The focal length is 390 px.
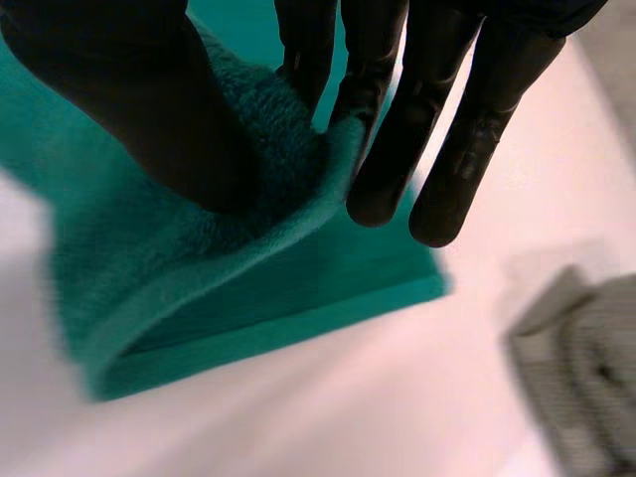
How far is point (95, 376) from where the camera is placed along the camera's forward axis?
7.25 inches

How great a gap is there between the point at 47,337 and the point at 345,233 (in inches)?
6.90

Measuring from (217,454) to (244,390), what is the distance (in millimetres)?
33

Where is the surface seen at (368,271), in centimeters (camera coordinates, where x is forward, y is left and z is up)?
(26.6, -3.6, -2.5)

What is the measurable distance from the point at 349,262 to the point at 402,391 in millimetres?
91

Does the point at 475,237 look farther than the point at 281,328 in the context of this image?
Yes

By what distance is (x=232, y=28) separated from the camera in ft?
0.859

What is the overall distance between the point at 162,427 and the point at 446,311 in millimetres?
203

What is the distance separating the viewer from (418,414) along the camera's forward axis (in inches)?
10.09

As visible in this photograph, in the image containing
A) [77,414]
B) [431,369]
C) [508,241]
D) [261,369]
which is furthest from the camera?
[508,241]

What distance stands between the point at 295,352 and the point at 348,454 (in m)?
0.067

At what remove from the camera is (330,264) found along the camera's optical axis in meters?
0.254

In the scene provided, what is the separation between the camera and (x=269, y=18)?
27.8 centimetres

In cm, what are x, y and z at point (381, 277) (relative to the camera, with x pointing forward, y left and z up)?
(27.0, -4.6, -2.9)

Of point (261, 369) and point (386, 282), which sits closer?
point (261, 369)

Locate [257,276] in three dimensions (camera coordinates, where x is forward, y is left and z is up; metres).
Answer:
(0.231, 0.033, -0.024)

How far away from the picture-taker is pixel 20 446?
0.552 feet

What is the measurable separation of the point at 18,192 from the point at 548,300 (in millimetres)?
394

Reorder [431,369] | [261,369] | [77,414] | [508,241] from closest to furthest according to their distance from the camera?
[77,414] < [261,369] < [431,369] < [508,241]

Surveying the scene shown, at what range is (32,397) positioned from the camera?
17.4 cm

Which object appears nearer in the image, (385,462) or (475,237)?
(385,462)

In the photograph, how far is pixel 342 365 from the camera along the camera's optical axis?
0.792ft

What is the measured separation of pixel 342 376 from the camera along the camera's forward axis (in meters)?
0.240
